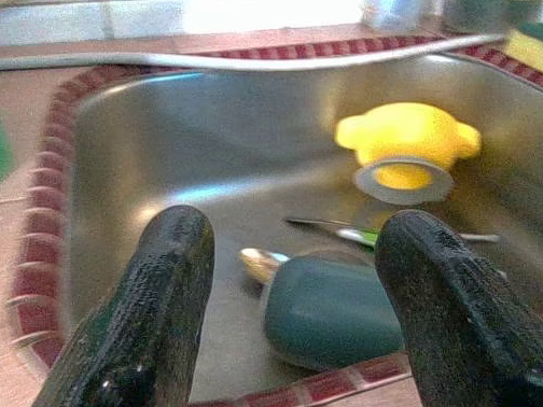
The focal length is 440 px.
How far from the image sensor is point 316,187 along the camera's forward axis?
1.599 ft

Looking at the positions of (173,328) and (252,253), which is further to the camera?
(252,253)

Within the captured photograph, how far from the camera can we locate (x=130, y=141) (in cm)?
37.7

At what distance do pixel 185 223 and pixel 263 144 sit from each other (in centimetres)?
36.2

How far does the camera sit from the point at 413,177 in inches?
17.45

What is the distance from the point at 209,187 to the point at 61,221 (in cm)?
23.8

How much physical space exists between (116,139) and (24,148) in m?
0.109

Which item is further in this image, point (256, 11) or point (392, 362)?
point (256, 11)

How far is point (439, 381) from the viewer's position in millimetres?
77

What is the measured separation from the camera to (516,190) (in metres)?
0.419

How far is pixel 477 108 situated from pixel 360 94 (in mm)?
119

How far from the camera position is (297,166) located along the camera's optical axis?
19.02 inches

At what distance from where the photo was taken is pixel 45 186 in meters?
0.229

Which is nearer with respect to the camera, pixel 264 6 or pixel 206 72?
pixel 206 72

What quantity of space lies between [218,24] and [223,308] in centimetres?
29.0

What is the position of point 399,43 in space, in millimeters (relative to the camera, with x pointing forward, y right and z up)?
(449, 131, 165)

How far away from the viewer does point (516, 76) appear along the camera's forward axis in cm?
40.2

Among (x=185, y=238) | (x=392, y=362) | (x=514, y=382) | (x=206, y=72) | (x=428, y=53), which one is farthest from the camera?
(x=428, y=53)

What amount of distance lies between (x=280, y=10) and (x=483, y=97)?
0.228 meters

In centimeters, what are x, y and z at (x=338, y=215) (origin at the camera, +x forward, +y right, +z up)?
(46.8, 7.1, -1.3)

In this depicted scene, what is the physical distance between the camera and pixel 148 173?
404 mm

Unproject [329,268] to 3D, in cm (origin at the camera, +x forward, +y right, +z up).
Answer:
(30.6, 4.0, -4.5)

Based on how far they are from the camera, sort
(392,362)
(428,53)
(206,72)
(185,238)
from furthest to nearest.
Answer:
(428,53), (206,72), (392,362), (185,238)
